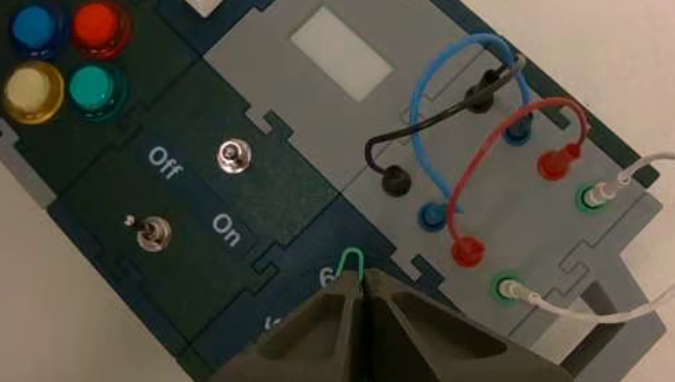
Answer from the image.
The spot at pixel x=434, y=373: less than 4 centimeters from camera?
No.
Can you tell how far the spot at pixel x=633, y=69 is from the camera (cm)?
33.7 centimeters.
Please tell me the depth of the spot at pixel x=215, y=88 as seen from the camera. [cm]
29.0 centimeters.
How far back from the lens is the spot at pixel x=436, y=351 (cm)?
9.2 centimeters.
Depth of the spot at pixel x=353, y=81 from the viewer (cm)?
28.6 centimeters.
